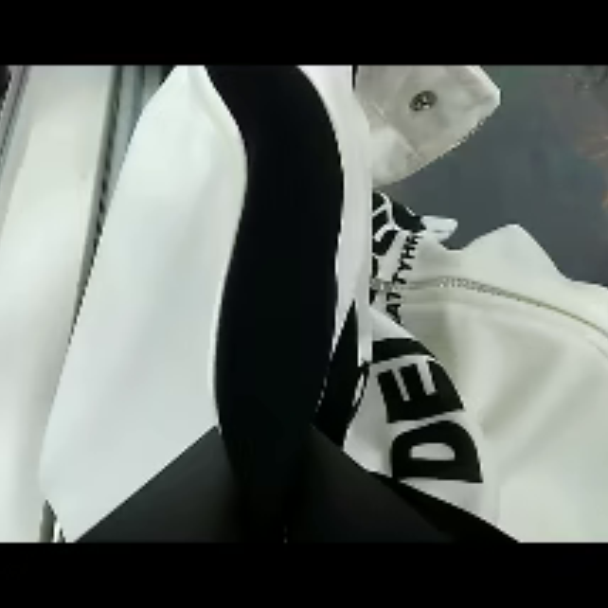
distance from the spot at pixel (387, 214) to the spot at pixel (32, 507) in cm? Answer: Taking depth into account, the spot at pixel (387, 214) and the spot at pixel (32, 507) are 26.1cm apart.
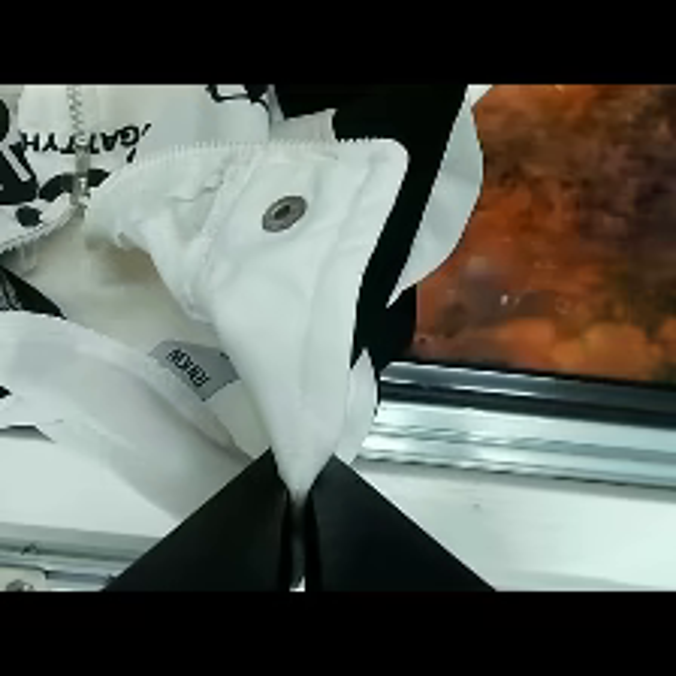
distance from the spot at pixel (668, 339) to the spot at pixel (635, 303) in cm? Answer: Taking depth into account, the spot at pixel (668, 339) and the spot at pixel (635, 303) are 3.1cm apart.
